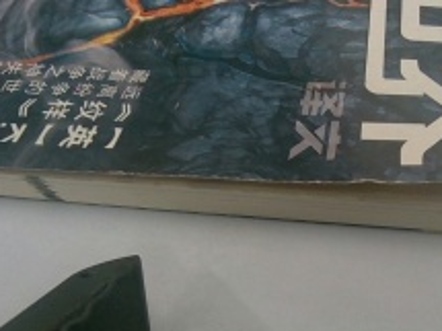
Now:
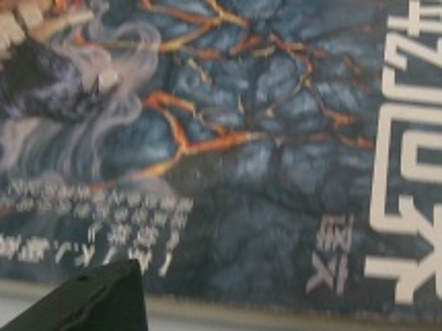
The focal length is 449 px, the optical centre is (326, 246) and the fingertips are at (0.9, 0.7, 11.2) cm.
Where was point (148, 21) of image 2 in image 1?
out of view
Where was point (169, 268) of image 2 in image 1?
[118, 141]
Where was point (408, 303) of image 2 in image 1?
[416, 165]
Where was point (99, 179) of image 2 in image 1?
[34, 52]
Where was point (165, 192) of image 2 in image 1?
[115, 63]
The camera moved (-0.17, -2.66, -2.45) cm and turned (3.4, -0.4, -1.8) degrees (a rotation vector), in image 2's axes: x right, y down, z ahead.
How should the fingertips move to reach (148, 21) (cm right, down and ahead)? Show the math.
Same point in image 1: out of view, so can't triangulate
Estimated depth ≈ 19.4 cm
Right of the camera = (x − centre x) × depth ÷ focal length = (148 − 326) × 19.4 ÷ 449 = -7.7 cm
Down from the camera = (y − centre y) × depth ÷ focal length = (21 − 246) × 19.4 ÷ 449 = -9.7 cm
From the fingertips = (right, down, depth) − fingertips = (-7.7, -9.7, 19.4) − (0.9, 0.7, 11.2) = (-8.6, -10.4, 8.2) cm
Would the fingertips close on that exact spot? no
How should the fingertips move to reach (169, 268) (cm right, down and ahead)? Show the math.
Same point in image 1: (118, 141)
Lens distortion: small
Corrected for the turn = (118, 141) rotated by (-3.4, 0.4, 1.8) degrees = (127, 163)
Disparity in y = 163 − 268 = -105 px
Pixels from centre = 163 − 246 = -83 px
Depth = (focal length × move down − pixels from centre × move ahead) ÷ disparity = (449 × (-2.66) − (-83) × (-2.45)) ÷ (-105) = (-1194.34 − 203.35) ÷ (-105) = -1397.69 ÷ (-105) = 13.3 cm
Right of the camera = (x − centre x) × depth ÷ focal length = (169 − 326) × 13.3 ÷ 449 = -4.7 cm
Down from the camera = (y − centre y) × depth ÷ focal length = (268 − 246) × 13.3 ÷ 449 = 0.7 cm
From the fingertips = (right, down, depth) − fingertips = (-4.7, 0.7, 13.3) − (0.9, 0.7, 11.2) = (-5.6, 0.0, 2.1) cm
Would the fingertips close on that exact spot? no
